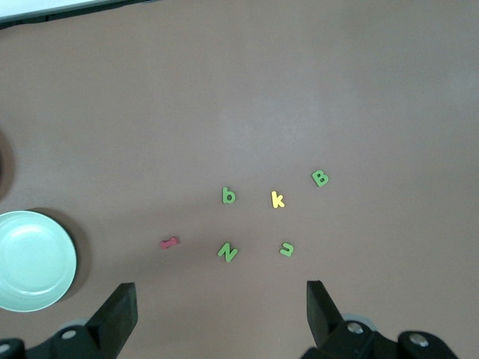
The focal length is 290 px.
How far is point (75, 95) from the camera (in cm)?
56.5
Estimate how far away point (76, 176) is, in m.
0.574
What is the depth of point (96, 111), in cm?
56.8
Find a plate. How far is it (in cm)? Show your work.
Pixel: (37, 250)
Endpoints: (38, 213), (38, 310)
Apparent span = 310 − 213 = 97 px
Real span ≈ 18.8 cm
Depth = focal length × real span ÷ apparent span = 290 × 18.8 ÷ 97 = 56.2 cm
